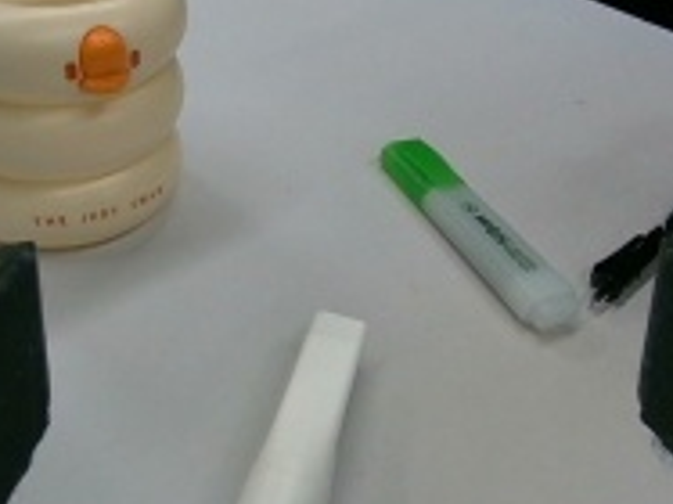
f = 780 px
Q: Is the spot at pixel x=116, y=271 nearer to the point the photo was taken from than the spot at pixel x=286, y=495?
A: Nope.
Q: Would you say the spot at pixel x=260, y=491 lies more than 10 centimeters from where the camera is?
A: Yep.
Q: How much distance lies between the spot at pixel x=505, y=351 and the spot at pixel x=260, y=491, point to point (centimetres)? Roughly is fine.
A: 12
